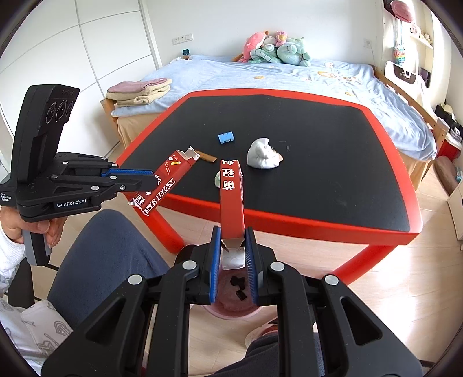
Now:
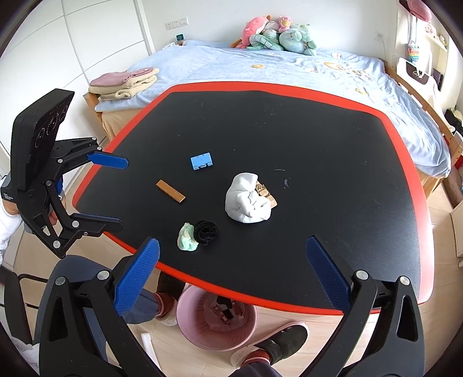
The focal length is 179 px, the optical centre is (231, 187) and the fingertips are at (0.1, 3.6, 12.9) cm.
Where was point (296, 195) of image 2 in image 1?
[297, 157]
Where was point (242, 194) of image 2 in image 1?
[260, 146]
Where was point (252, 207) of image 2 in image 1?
[267, 153]
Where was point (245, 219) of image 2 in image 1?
[262, 163]
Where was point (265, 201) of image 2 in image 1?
[275, 155]
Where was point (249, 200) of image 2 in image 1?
[265, 149]
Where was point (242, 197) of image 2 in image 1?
[260, 146]
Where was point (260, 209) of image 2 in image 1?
[272, 158]
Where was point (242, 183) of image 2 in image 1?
[258, 143]
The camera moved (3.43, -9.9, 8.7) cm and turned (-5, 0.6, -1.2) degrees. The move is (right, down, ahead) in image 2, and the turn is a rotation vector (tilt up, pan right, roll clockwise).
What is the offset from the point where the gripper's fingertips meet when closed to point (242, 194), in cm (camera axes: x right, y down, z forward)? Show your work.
In image 1: (260, 146)
Lens distortion: small
Without the rotation = (260, 146) rotated by (5, -0.6, 1.2) degrees = (260, 130)
Disparity in y = 130 - 194 = -64 px
Pixels from centre = 130 - 187 = -57 px
Depth = (focal length * move down - pixels from centre * move ahead) / disparity = (179 * (-9.9) - (-57) * 8.7) / (-64) = (-1772.1 - (-495.9)) / (-64) = -1276.2 / (-64) = 19.9 cm
Right of the camera = (x - centre x) * depth / focal length = (242 - 231) * 19.9 / 179 = 1.2 cm
Down from the camera = (y - centre y) * depth / focal length = (194 - 187) * 19.9 / 179 = 0.8 cm
From the fingertips = (right, down, depth) - fingertips = (1.2, 0.8, 19.9) - (0.1, 3.6, 12.9) = (1.1, -2.8, 7.0) cm
Is that point where the fingertips would close? no
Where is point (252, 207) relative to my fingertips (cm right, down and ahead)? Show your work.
In image 1: (267, 153)
Lens distortion: small
Without the rotation = (267, 153) rotated by (5, -0.6, 1.2) degrees = (267, 137)
Disparity in y = 137 - 207 = -70 px
Pixels from centre = 137 - 187 = -50 px
Depth = (focal length * move down - pixels from centre * move ahead) / disparity = (179 * (-9.9) - (-50) * 8.7) / (-70) = (-1772.1 - (-435)) / (-70) = -1337.1 / (-70) = 19.1 cm
Right of the camera = (x - centre x) * depth / focal length = (252 - 231) * 19.1 / 179 = 2.2 cm
Down from the camera = (y - centre y) * depth / focal length = (207 - 187) * 19.1 / 179 = 2.1 cm
From the fingertips = (right, down, depth) - fingertips = (2.2, 2.1, 19.1) - (0.1, 3.6, 12.9) = (2.1, -1.5, 6.2) cm
Is that point where the fingertips would close? no
